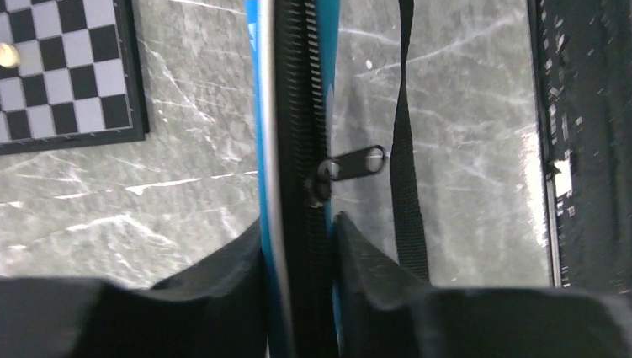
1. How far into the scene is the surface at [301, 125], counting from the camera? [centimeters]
About 9.3 cm from the camera.
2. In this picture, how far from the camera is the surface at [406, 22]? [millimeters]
317 mm.
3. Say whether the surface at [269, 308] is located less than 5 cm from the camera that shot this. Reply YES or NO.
NO
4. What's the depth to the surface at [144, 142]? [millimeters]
I'd say 411 mm.
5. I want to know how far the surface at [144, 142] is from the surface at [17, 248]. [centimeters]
~26.1 cm
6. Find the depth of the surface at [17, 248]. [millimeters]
That's 492 mm.
